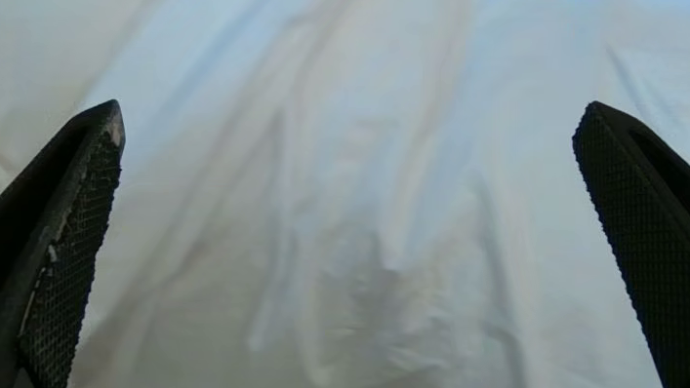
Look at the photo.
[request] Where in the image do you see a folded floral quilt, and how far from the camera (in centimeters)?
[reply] The camera can't see the folded floral quilt from here.
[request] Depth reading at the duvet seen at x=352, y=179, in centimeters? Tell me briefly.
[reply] About 43.8 cm from the camera.
